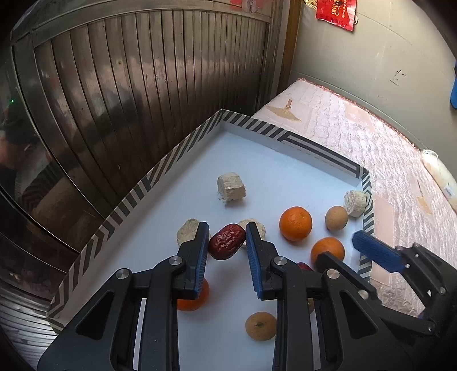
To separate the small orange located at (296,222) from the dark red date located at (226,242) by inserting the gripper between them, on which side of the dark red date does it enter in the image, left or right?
Right
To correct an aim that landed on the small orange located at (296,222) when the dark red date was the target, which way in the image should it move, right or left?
Left
